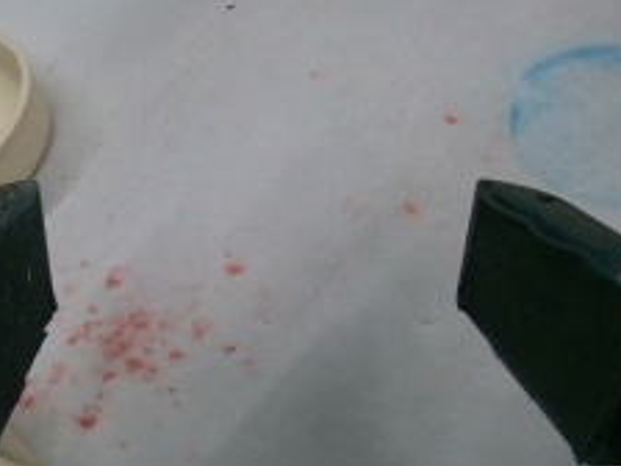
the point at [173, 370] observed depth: 0.14 meters
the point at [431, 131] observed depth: 0.16 meters
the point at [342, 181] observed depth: 0.16 meters
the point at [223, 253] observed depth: 0.15 meters
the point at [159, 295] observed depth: 0.15 meters
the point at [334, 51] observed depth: 0.18 meters
